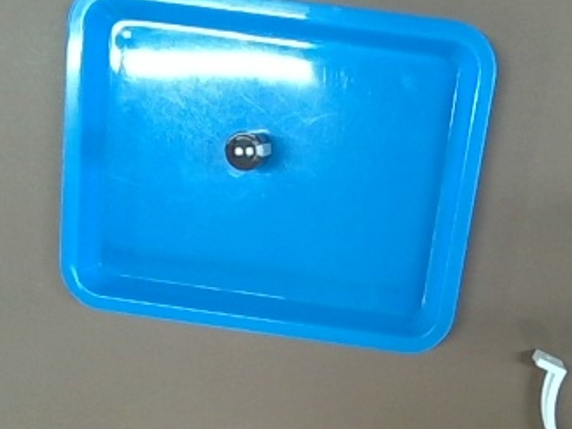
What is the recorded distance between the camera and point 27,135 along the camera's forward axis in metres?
0.603

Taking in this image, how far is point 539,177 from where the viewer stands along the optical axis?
1.801ft

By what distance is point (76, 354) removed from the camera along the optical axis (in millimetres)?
625

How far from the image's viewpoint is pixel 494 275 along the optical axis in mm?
564

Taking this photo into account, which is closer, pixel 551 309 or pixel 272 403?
pixel 551 309

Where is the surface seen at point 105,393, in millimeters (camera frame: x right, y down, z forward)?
(-166, 165, 627)

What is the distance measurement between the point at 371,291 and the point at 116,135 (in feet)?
0.830

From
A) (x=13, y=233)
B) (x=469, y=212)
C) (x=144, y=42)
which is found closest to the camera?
(x=469, y=212)

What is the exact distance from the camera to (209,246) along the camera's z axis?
595mm

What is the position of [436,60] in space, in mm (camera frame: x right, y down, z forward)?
(120, -122, 546)

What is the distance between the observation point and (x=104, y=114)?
1.927ft

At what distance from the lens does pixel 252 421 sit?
0.612m

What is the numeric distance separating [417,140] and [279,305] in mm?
181

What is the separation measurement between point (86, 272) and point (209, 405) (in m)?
0.161

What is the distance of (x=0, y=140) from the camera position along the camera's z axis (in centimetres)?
60.7

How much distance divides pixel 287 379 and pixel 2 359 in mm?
266

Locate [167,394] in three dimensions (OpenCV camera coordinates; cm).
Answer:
(-10.9, 16.6, 61.9)

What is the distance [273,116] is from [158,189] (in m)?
0.118

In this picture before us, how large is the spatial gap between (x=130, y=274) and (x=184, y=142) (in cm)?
12.6

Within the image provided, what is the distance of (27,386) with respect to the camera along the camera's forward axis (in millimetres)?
636

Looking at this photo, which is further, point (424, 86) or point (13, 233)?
point (13, 233)

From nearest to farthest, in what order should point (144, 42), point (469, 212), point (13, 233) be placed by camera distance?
point (469, 212), point (144, 42), point (13, 233)

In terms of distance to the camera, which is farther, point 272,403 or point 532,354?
point 272,403
